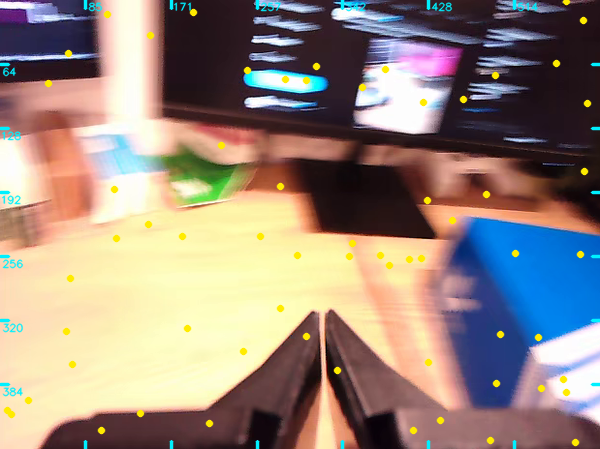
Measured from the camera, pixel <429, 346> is 41.3 cm away.
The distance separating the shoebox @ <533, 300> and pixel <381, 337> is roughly 14.3 cm.
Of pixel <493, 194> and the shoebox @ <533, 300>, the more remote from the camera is pixel <493, 194>.
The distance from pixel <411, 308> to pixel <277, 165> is 29.7 cm.
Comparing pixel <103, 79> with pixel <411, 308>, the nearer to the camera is pixel <411, 308>.
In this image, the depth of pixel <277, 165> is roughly 64.2 cm.
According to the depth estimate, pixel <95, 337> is 35.9 cm from the camera.
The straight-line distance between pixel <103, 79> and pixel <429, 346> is 46.6 cm.
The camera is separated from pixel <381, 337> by 41.2 cm.
